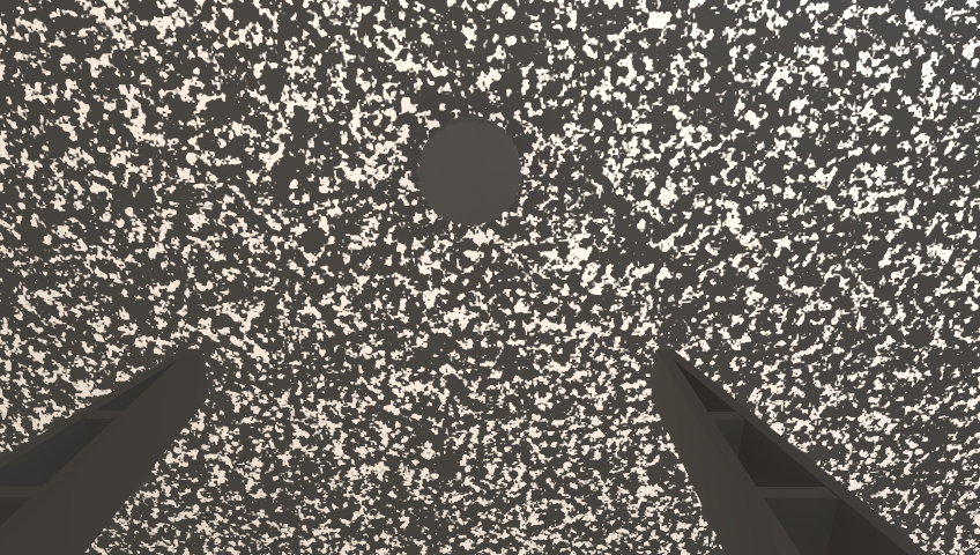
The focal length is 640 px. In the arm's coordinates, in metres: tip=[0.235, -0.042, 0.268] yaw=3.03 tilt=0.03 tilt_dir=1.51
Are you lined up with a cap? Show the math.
Cap: pixel (469, 171)
Going straight down, the gripper lands at: (464, 160)
Offset right in the image ≈ 0.003 m
Offset up in the image ≈ -0.005 m
Image right, in the arm's axes = (cos(yaw), sin(yaw)) = (cos(3.03), sin(3.03)) = (-0.994, 0.111)
Image up, in the arm's axes = (-sin(yaw), cos(yaw)) = (-0.111, -0.994)
Move = offset right * image right + offset up * image up = 0.003 * (-0.994, 0.111) + (-0.005) * (-0.111, -0.994) = (-0.002, 0.005) m
Target = tip + move = (0.235, -0.042) + (-0.002, 0.005) = (0.233, -0.037) m
Length of the move = sqrt((-0.002)^2 + 0.005^2) = 0.005 m
Lined up (within 0.02 m)? 0.005 < 0.02, so yes
